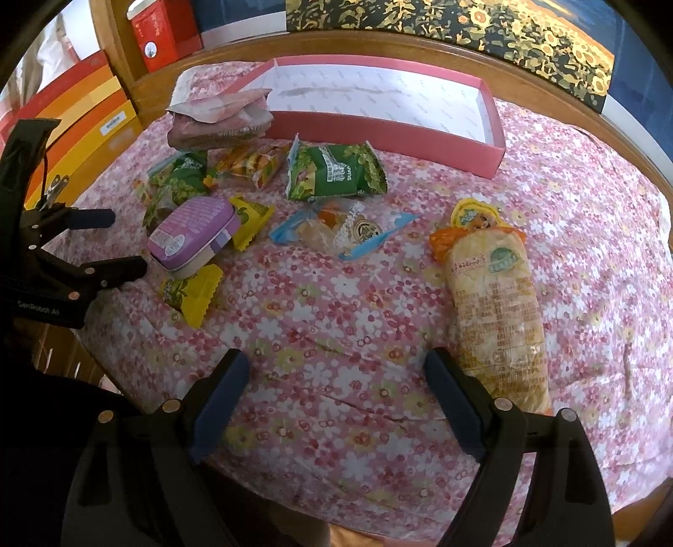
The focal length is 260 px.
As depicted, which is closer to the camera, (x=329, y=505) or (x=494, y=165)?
(x=329, y=505)

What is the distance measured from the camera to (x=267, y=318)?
11.7cm

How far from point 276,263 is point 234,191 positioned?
0.07m

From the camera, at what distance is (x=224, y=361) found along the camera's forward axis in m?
0.09

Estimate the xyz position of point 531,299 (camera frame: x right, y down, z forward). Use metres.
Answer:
(0.087, 0.008, 0.092)

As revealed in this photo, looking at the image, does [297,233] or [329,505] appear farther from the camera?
[297,233]

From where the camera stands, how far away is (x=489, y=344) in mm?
92

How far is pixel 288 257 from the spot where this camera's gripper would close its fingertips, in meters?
0.06

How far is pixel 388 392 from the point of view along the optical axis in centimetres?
9.8

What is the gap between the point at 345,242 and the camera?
0.426 ft

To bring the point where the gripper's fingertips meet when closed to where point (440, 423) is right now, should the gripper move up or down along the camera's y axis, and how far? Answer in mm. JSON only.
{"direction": "down", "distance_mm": 22}

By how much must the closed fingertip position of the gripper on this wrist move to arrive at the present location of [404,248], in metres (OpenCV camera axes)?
(0.035, -0.055, 0.006)

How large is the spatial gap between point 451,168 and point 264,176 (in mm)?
135

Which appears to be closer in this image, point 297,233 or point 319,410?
point 319,410

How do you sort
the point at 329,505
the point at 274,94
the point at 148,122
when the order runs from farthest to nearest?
the point at 148,122 > the point at 274,94 > the point at 329,505

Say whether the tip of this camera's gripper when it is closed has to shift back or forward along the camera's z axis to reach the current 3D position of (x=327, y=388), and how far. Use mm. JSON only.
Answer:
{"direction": "back", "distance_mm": 30}

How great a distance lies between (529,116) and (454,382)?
0.33m

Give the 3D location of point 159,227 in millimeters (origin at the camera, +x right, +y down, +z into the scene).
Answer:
(-101, -32, 120)

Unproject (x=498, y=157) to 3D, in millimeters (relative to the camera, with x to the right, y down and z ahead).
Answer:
(117, -90, 145)

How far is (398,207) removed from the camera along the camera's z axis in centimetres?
15.0

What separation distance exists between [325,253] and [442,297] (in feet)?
0.21

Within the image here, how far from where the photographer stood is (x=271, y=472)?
0.08 m

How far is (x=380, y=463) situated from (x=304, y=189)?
0.13 m

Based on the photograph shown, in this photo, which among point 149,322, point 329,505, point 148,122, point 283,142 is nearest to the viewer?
point 329,505

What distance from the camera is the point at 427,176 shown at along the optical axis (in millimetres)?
163

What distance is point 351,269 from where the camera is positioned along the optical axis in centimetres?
12.9

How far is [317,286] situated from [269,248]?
36 mm
